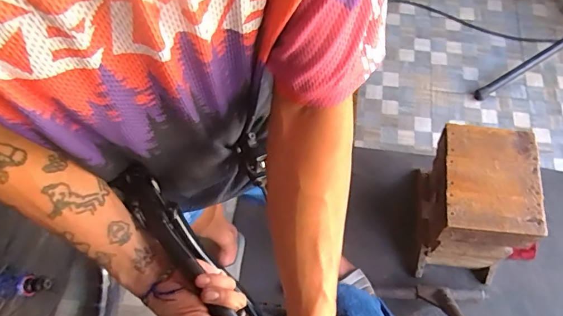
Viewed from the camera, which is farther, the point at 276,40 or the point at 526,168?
the point at 526,168

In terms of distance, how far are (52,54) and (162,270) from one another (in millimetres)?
282

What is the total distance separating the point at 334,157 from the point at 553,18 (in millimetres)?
2069

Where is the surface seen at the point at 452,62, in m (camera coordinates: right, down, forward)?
(0.756, -0.424, 1.810)

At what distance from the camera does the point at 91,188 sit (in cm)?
48.3

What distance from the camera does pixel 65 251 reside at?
5.027 ft

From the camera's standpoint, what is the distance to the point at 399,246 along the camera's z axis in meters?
1.442

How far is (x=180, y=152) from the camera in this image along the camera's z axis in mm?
483

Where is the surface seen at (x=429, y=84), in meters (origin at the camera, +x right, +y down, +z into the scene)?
(0.633, -0.312, 1.757)

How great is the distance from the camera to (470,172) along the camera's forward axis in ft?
3.575

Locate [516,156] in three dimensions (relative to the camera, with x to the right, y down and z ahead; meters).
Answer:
(0.649, -0.006, 1.093)

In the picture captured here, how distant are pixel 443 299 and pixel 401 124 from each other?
28.53 inches

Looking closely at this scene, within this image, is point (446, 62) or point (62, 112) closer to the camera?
point (62, 112)

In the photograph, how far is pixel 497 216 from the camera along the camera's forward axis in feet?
3.369

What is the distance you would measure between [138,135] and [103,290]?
1.168 m

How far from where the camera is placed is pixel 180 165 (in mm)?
507

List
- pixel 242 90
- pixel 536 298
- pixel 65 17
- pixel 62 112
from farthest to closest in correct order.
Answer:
pixel 536 298
pixel 242 90
pixel 62 112
pixel 65 17

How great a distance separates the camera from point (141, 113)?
1.299 feet

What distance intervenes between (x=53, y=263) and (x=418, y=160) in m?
1.335

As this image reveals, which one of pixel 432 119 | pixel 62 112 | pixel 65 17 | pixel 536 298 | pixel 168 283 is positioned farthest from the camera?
pixel 432 119

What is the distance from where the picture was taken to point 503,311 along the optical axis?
1288 millimetres

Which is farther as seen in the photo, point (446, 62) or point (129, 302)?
point (446, 62)

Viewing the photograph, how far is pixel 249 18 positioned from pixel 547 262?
1492mm
